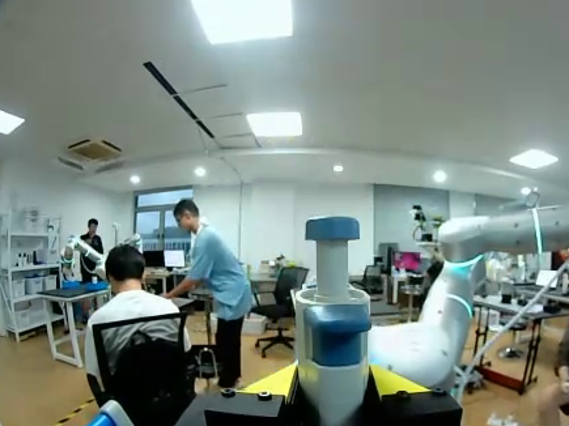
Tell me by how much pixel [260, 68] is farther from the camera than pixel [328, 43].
0.36 m.
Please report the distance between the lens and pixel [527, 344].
2.20 m.
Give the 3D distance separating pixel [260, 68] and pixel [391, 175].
3.44 m.
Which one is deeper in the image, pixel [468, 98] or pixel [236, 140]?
Pixel [236, 140].
